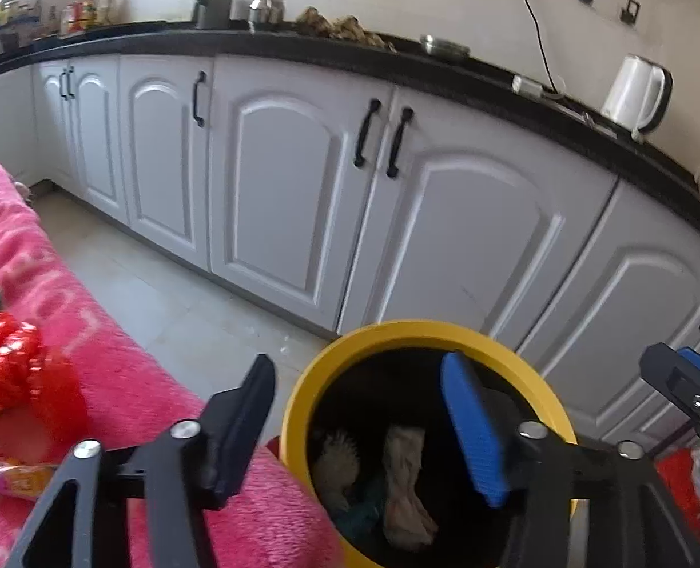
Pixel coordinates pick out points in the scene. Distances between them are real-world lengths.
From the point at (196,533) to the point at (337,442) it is 13.3 inches.
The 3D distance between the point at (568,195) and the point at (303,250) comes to 21.5 inches.
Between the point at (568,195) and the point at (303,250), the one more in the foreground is the point at (568,195).
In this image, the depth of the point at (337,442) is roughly 14.1 inches.
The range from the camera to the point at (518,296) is 24.3 inches.
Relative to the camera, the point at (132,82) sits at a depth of 27.4 inches.
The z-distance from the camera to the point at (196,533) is 1.8 inches.
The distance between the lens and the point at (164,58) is 24.6 inches.
